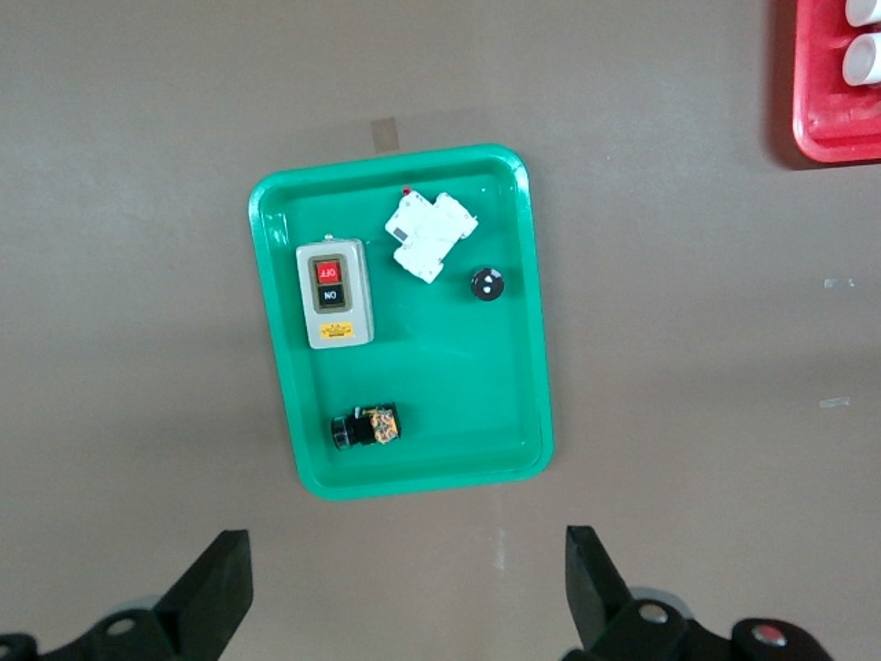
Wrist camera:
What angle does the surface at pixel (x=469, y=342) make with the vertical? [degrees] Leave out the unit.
89
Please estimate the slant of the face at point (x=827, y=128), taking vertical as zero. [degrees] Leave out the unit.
88
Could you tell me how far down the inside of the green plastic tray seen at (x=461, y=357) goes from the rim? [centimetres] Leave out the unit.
3
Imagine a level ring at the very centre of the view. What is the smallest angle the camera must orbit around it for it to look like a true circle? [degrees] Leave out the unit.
11
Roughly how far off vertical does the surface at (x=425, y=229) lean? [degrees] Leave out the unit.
87
